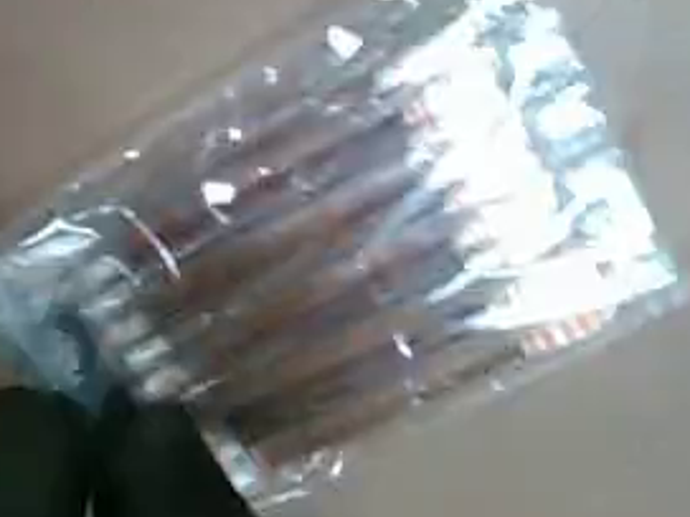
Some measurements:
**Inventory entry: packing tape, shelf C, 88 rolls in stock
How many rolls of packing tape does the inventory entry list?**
88 rolls

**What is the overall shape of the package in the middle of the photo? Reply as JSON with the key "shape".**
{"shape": "rectangular"}

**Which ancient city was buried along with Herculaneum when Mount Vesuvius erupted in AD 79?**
The Roman city of Pompeii was buried in that eruption.

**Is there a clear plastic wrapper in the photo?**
Yes, there is a shiny clear plastic wrapper in the photo.

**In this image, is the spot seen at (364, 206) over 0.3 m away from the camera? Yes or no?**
No

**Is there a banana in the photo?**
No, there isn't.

